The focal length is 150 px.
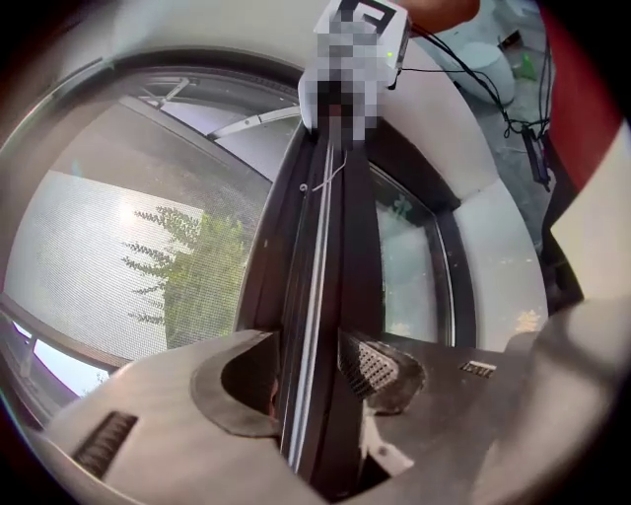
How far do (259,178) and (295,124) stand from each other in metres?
0.230

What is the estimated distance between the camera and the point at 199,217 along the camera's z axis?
14.39 inches

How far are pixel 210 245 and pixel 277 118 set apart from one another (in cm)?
40.2

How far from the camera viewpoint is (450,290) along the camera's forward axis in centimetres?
45.6

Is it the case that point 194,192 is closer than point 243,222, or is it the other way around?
point 194,192

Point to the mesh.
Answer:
(100, 257)

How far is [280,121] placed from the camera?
336mm

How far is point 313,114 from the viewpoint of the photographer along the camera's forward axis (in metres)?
0.144

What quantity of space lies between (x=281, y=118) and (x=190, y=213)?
36.5cm

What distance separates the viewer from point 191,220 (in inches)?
13.63

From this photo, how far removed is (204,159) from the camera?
0.389 metres

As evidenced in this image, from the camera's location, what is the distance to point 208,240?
379 mm

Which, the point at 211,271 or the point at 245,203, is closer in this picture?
the point at 211,271

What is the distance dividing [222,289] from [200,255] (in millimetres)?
112

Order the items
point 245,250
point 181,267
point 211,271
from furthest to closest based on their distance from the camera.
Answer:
point 245,250
point 211,271
point 181,267

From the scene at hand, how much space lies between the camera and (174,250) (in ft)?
0.972

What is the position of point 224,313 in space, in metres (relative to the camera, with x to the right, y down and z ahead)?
(-0.249, 0.169, 0.366)

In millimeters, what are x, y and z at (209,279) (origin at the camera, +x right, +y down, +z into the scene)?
(-285, 73, 360)
